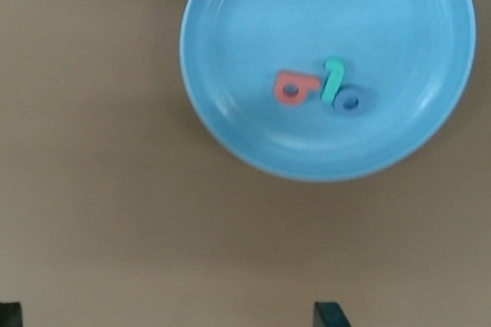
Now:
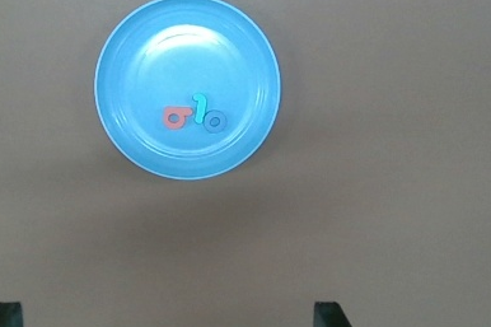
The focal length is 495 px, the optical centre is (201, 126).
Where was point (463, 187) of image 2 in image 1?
out of view
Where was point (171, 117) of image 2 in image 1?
[286, 87]
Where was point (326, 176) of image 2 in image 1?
out of view
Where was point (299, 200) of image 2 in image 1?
[445, 219]
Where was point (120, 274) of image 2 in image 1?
[187, 261]
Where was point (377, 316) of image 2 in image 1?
out of view
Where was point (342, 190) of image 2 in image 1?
out of view
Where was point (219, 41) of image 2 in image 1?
out of view
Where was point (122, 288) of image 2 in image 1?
[189, 276]
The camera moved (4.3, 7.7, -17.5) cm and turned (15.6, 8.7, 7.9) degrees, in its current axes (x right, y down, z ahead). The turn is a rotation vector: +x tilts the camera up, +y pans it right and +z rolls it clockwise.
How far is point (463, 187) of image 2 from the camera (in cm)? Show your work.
In image 1: out of view, so can't triangulate
Estimated depth ≈ 57.8 cm
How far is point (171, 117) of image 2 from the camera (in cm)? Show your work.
In image 1: (286, 87)
Lens distortion: small
Corrected for the turn = (286, 87) rotated by (-15.6, -8.7, -7.9) degrees = (214, 216)
Parallax in y = 216 − 117 = 99 px
Pixels from centre = 216 − 126 = 90 px
Depth = (focal length × move down − pixels from centre × move ahead) ÷ parallax = (495 × 7.7 − 90 × (-17.5)) ÷ 99 = (3811.5 − (-1575)) ÷ 99 = 5386.5 ÷ 99 = 54.4 cm
